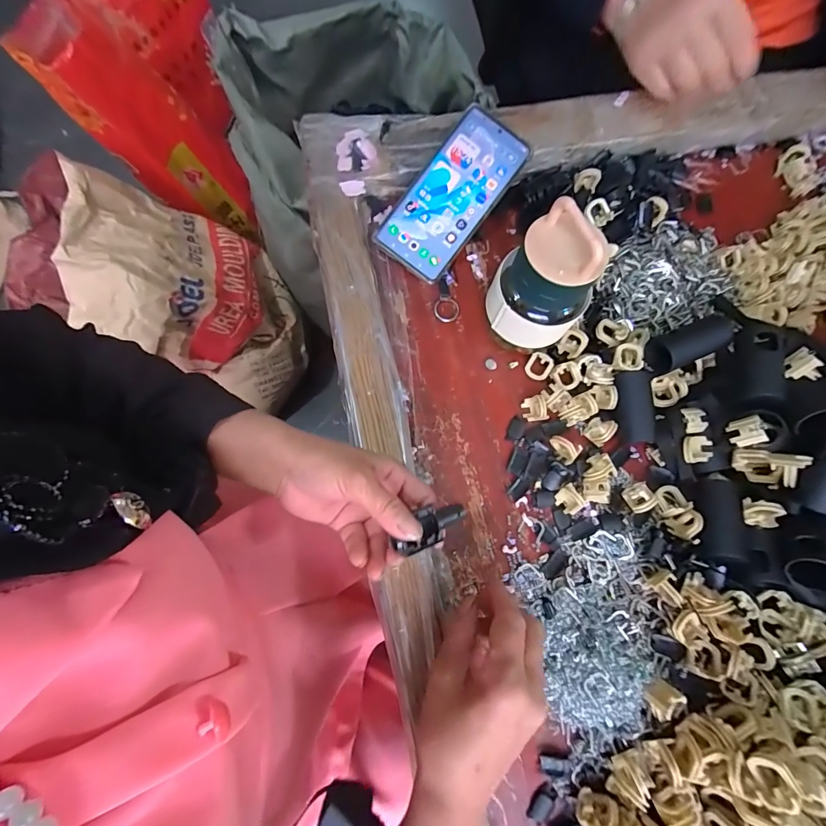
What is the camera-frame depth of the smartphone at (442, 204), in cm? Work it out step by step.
Edge pixels: (504, 125), (400, 263)
Real size across the view ≈ 16.4 cm
Apparent size = √((504 − 400)² + (263 − 125)²) = 173 px
Focal length ≈ 390 px
Depth = focal length × real size / apparent size = 390 × 16.4 / 173 = 37.0 cm
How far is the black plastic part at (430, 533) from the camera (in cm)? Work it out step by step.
Edge pixels: (452, 504), (403, 556)
Real size across the view ≈ 4.8 cm
Apparent size = √((452 − 403)² + (556 − 504)²) = 71 px
Depth = focal length × real size / apparent size = 390 × 4.8 / 71 = 26.4 cm
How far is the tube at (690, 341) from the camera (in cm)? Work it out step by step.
Edge pixels: (645, 362), (735, 326)
Real size across the view ≈ 8.3 cm
Apparent size = √((735 − 645)² + (362 − 326)²) = 97 px
Depth = focal length × real size / apparent size = 390 × 8.3 / 97 = 33.4 cm
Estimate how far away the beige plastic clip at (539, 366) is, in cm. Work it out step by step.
Edge pixels: (546, 353), (531, 379)
Real size across the view ≈ 2.8 cm
Apparent size = √((546 − 531)² + (379 − 353)²) = 30 px
Depth = focal length × real size / apparent size = 390 × 2.8 / 30 = 36.4 cm
